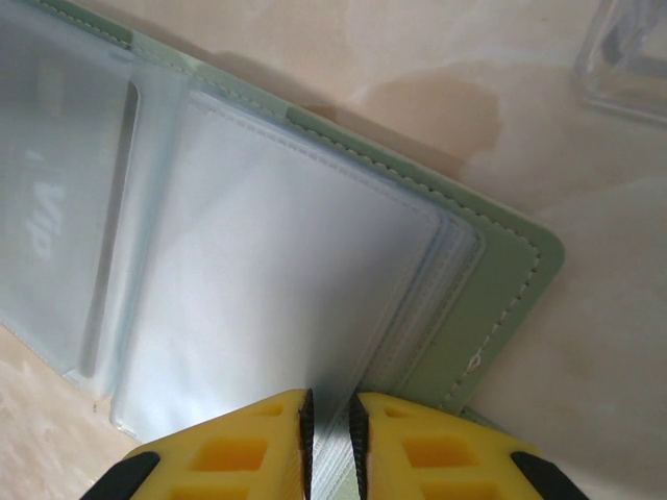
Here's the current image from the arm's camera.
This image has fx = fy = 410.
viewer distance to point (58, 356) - 13.5 cm
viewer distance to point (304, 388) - 9.6 cm
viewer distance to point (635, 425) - 7.5 cm
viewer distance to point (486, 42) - 6.9 cm
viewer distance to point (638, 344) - 7.1 cm
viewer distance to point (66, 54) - 10.2 cm
